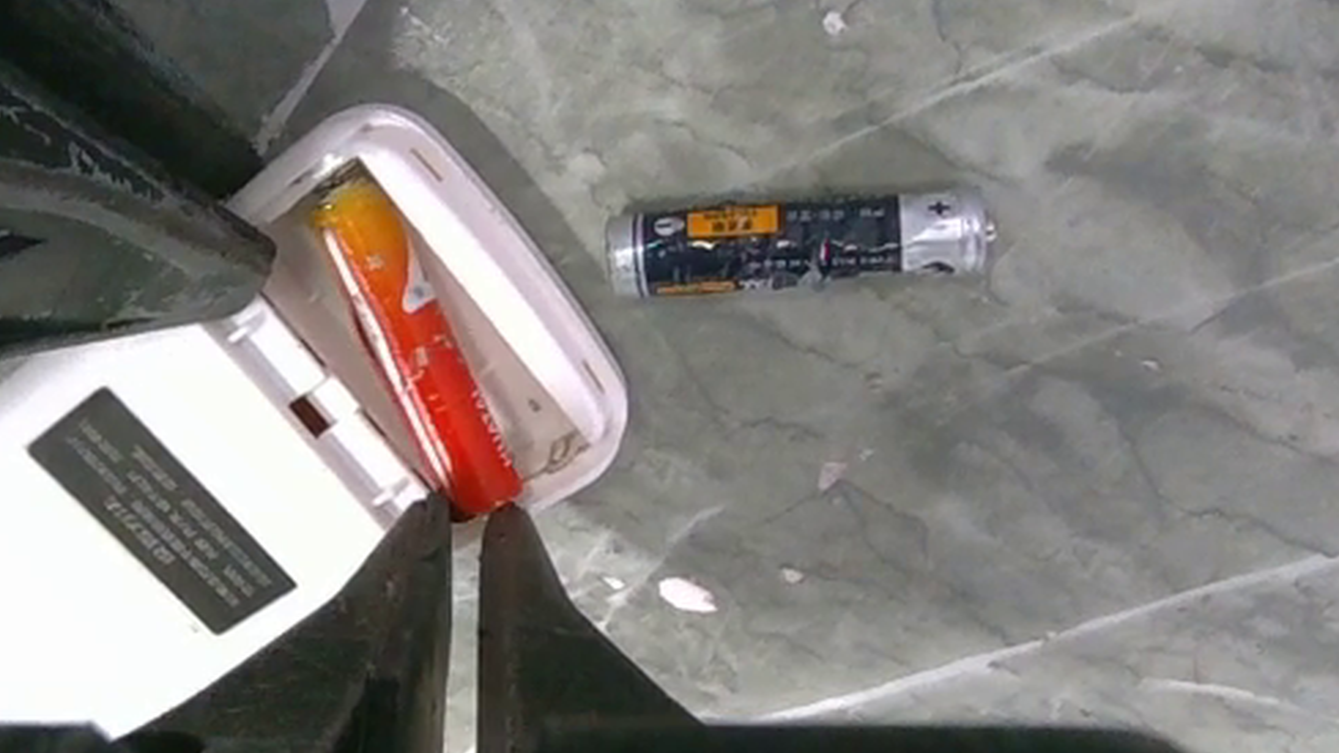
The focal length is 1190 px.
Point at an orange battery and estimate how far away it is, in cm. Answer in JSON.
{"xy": [365, 236], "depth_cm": 14.3}
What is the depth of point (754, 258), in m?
0.134
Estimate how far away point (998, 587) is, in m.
0.159
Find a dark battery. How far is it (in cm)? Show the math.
Location: (809, 242)
Edge pixels: (608, 257), (993, 228)
Apparent span = √((993 − 608)² + (257 − 228)²) = 386 px
Physical span ≈ 4.2 cm
Distance from the camera = focal length × physical span ÷ apparent span = 1190 × 4.2 ÷ 386 = 12.9 cm
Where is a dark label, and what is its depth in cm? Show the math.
Location: (108, 461)
Edge pixels: (67, 420), (257, 610)
Apparent span = √((257 − 67)² + (610 − 420)²) = 269 px
Physical span ≈ 3.6 cm
Distance from the camera = focal length × physical span ÷ apparent span = 1190 × 3.6 ÷ 269 = 15.9 cm
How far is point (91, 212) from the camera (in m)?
0.103
